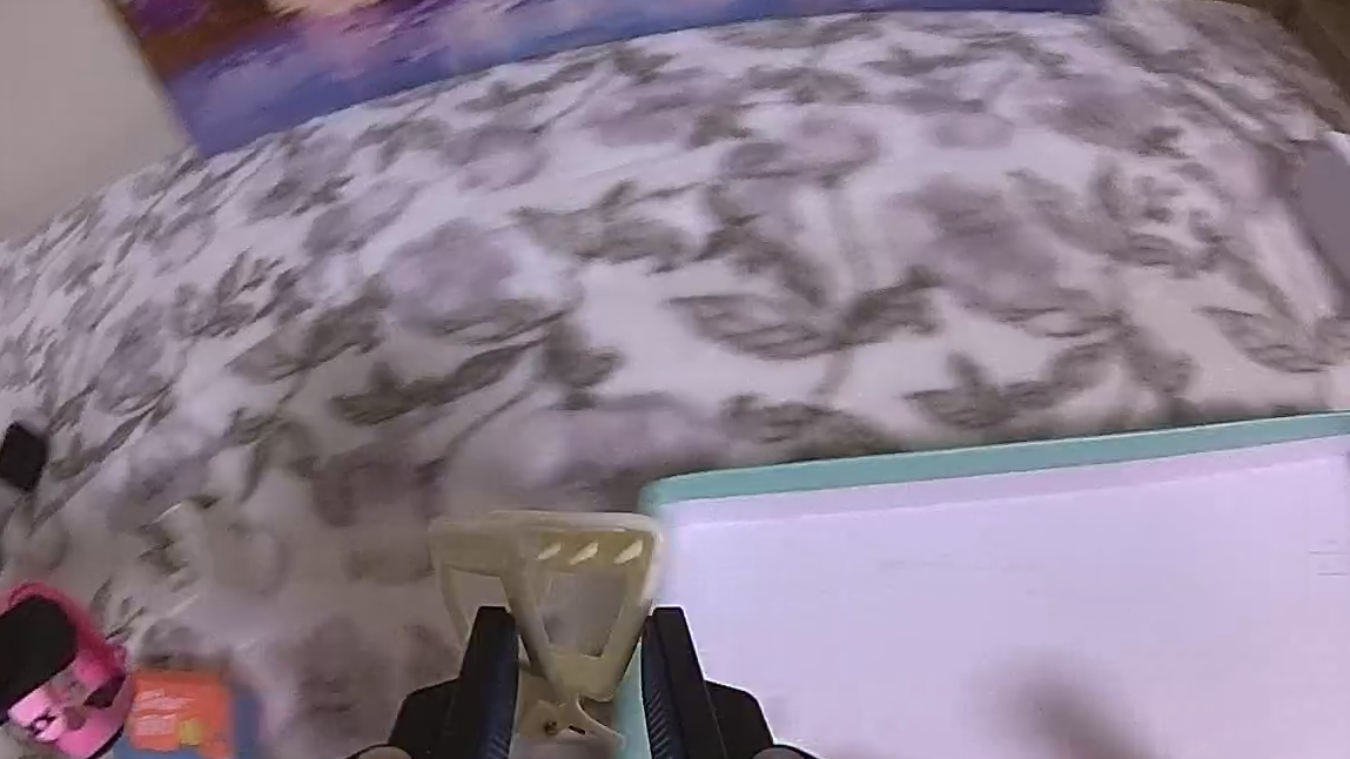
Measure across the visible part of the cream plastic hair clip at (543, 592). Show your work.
Actual span ≈ 4.4 cm
Edge pixels: (543, 512), (543, 732)
Apparent span = 732 − 512 = 220 px
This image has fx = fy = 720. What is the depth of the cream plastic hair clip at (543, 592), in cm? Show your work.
Distance = focal length × actual span ÷ apparent span = 720 × 4.4 ÷ 220 = 14.4 cm
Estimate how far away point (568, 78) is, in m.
0.347
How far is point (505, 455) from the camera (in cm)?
24.9
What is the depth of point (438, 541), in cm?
14.7
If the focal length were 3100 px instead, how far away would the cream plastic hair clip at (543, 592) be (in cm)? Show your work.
Distance = focal length × actual span ÷ apparent span = 3100 × 4.4 ÷ 220 = 62.0 cm
